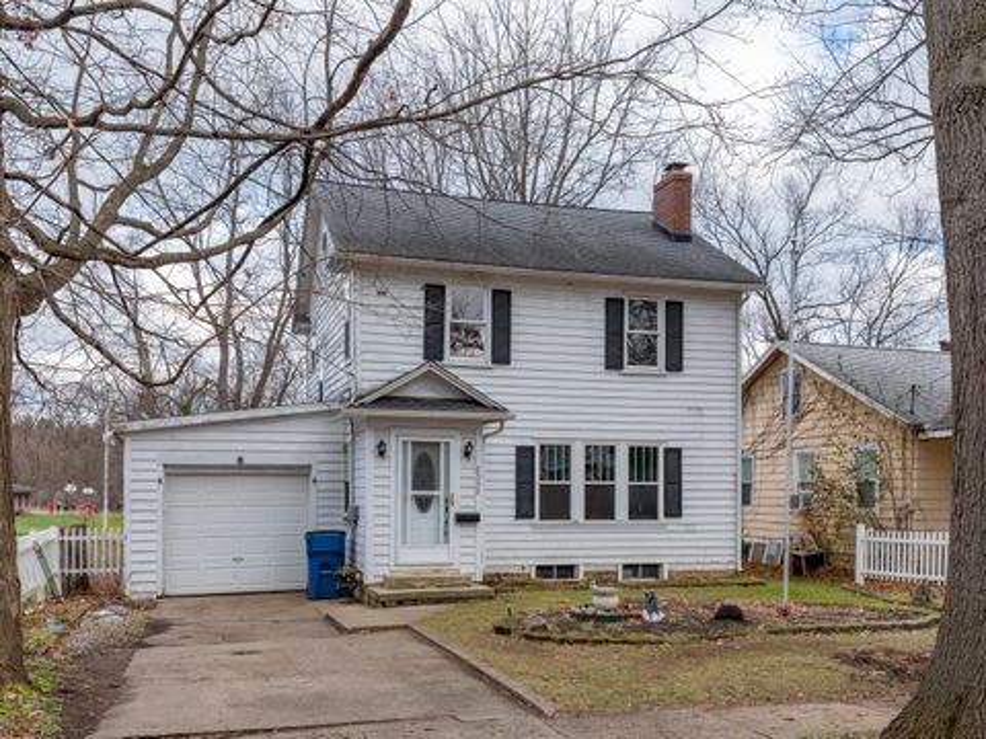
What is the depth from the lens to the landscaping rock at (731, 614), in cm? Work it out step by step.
Edges: (713, 614), (745, 617)
Physical size parallel to the image plane ≈ 38.8 cm
Size in pixels = √((745 − 713)² + (617 − 614)²) = 32 px
Focal length ≈ 950 px
Distance from the camera = focal length × physical size / size in pixels = 950 × 38.8 / 32 = 1151.9 cm
